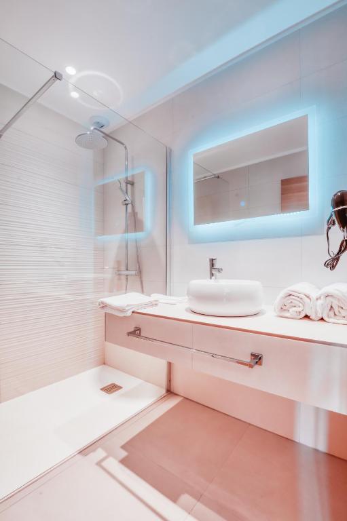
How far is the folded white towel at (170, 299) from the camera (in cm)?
155.1
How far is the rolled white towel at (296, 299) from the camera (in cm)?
107.3
